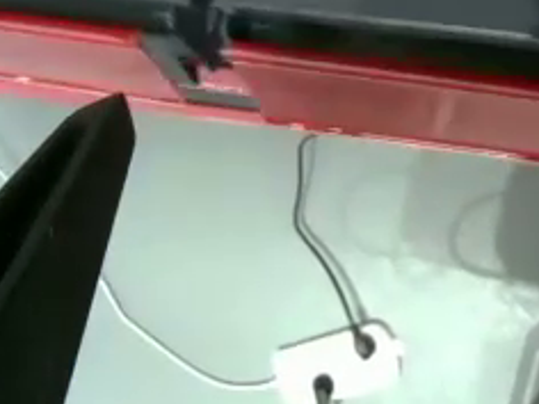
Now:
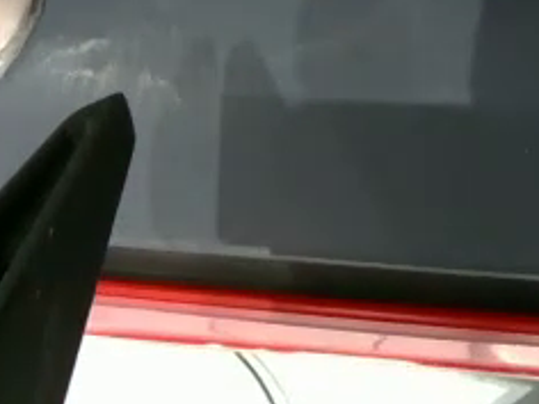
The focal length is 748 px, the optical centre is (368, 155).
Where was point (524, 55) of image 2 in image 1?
out of view
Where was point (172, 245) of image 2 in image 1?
[422, 20]
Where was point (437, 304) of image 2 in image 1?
out of view
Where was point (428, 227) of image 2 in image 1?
out of view
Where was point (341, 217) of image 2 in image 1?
out of view
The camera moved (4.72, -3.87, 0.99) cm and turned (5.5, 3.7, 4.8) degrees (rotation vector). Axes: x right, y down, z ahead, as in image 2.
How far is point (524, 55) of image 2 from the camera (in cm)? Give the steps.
Same point in image 1: out of view, so can't triangulate
Estimated depth ≈ 17.4 cm
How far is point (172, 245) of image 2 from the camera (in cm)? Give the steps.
Same point in image 1: (422, 20)
Lens distortion: small
Without the rotation = (422, 20) rotated by (-5.5, -3.7, -4.8) degrees = (365, 91)
Shift in x = 365 - 172 = 193 px
Pixels from centre = 365 - 368 = -3 px
Depth = (focal length × move right - pixels from centre × move ahead) / shift = (748 × 4.72 - (-3) × 0.99) / 193 = (3530.56 - (-2.97)) / 193 = 3533.53 / 193 = 18.3 cm
